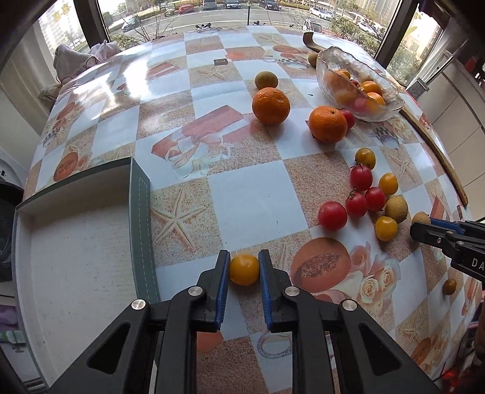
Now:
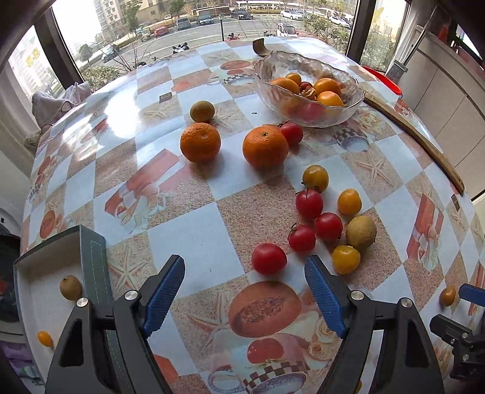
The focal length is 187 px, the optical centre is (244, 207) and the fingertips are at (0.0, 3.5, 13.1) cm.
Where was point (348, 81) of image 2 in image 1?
[389, 88]
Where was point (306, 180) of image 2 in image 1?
[359, 158]
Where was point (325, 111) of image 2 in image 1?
[375, 108]
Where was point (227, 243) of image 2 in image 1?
[293, 199]
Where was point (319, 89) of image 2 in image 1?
[367, 89]
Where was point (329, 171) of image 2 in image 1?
[375, 155]
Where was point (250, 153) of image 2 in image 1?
[318, 125]
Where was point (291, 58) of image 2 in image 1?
[344, 57]
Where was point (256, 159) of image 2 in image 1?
[322, 132]
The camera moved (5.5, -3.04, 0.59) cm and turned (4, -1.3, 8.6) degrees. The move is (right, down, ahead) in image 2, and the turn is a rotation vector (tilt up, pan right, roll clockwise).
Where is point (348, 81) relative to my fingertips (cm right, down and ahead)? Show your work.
Same point in image 1: (389, 88)
Lens distortion: too large to triangulate
Estimated depth ≈ 16.7 cm
Right of the camera ≈ 13.0 cm
Down from the camera ≈ -15.8 cm
Offset = (right, down, depth) - fingertips = (13.0, -15.8, 16.7) - (0.0, 3.5, 13.1) = (13.0, -19.3, 3.6) cm
Would the fingertips close on that exact spot? no
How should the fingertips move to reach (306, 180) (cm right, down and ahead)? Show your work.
Same point in image 1: (359, 158)
Lens distortion: too large to triangulate
Estimated depth ≈ 14.3 cm
Right of the camera ≈ 5.0 cm
Down from the camera ≈ -2.2 cm
Offset = (right, down, depth) - fingertips = (5.0, -2.2, 14.3) - (0.0, 3.5, 13.1) = (5.0, -5.7, 1.2) cm
Would the fingertips close on that exact spot? no
